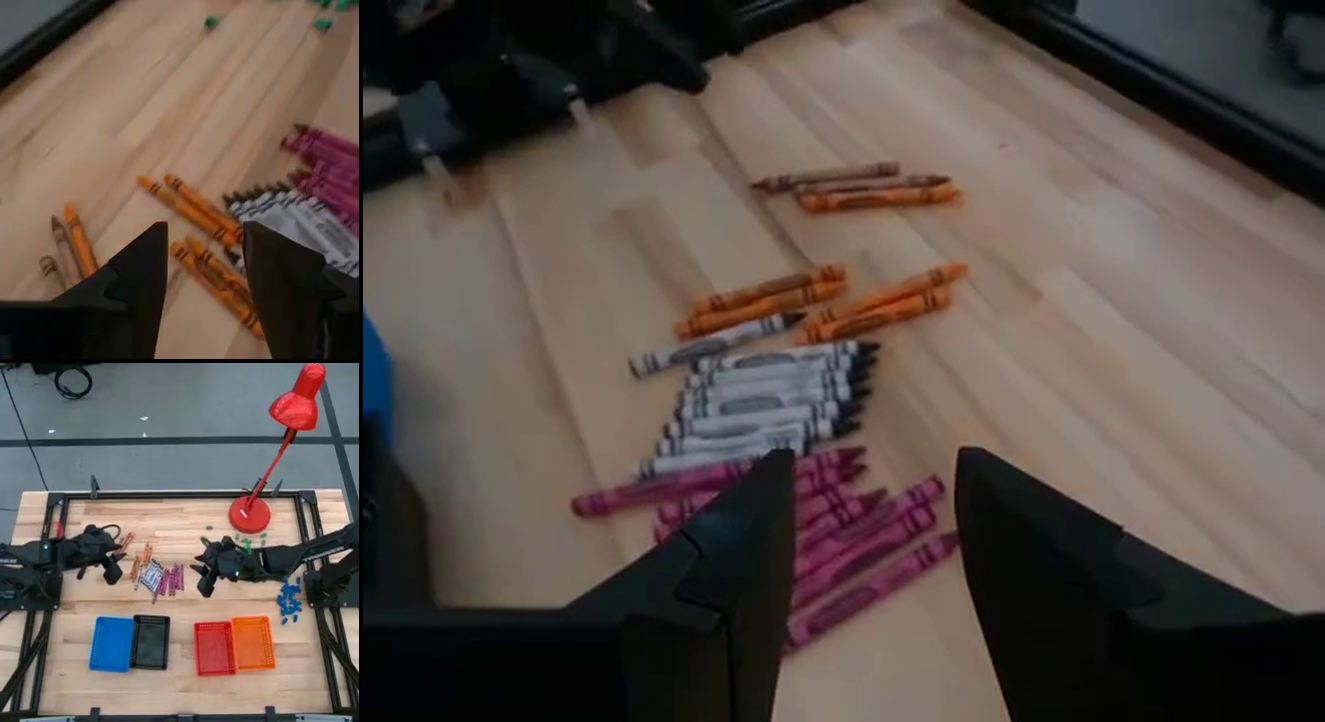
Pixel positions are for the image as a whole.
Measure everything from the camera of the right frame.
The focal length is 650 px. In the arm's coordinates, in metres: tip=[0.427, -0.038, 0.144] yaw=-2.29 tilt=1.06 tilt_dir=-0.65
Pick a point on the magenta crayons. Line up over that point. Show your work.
Magenta crayons: at (828, 525)
Spot straight below the gripper: (899, 695)
Offset right in the image ≈ -0.024 m
Offset up in the image ≈ 0.060 m
Image right, in the arm's axes = (cos(yaw), sin(yaw)) = (cos(-2.29), sin(-2.29)) = (-0.659, -0.752)
Image up, in the arm's axes = (-sin(yaw), cos(yaw)) = (0.752, -0.659)
Move = offset right * image right + offset up * image up = -0.024 * (-0.659, -0.752) + 0.060 * (0.752, -0.659) = (0.061, -0.021) m
Target = tip + move = (0.427, -0.038) + (0.061, -0.021) = (0.488, -0.059) m
Length of the move = sqrt(0.061^2 + (-0.021)^2) = 0.065 m
Lined up before the move (within 0.02 m)? 0.065 >= 0.02, so no
